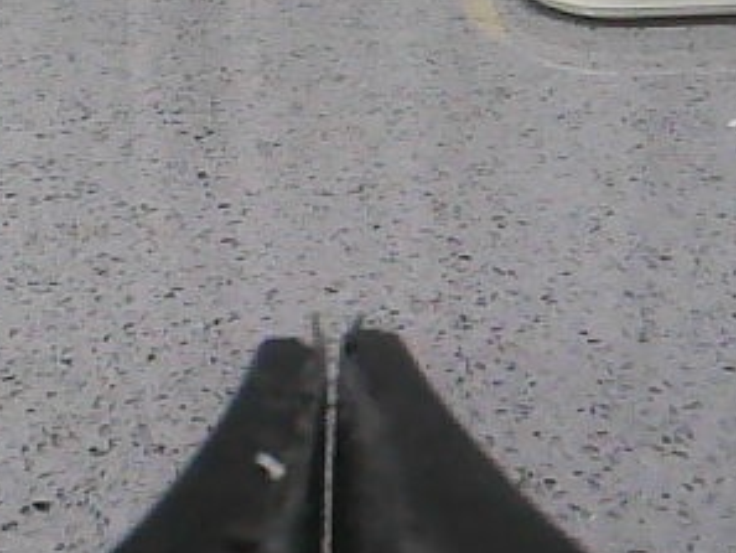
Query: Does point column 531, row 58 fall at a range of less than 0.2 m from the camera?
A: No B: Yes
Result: A
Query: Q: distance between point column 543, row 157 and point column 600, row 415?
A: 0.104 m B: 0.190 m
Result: A
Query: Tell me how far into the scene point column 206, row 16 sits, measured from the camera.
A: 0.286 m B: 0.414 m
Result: B
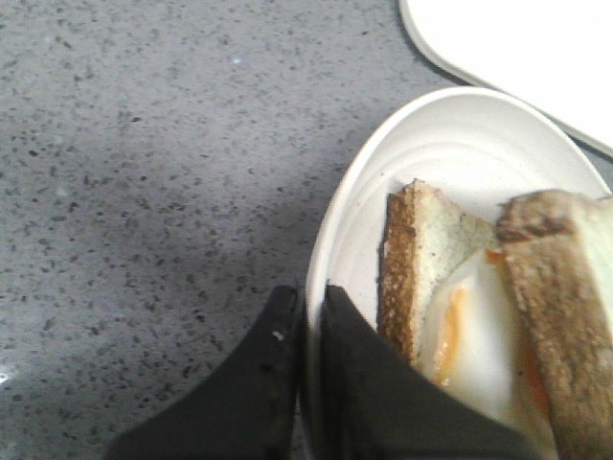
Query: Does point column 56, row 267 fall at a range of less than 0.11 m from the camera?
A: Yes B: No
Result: B
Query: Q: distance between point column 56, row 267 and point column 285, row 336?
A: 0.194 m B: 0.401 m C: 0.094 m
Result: C
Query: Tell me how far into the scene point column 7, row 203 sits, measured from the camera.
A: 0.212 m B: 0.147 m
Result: B
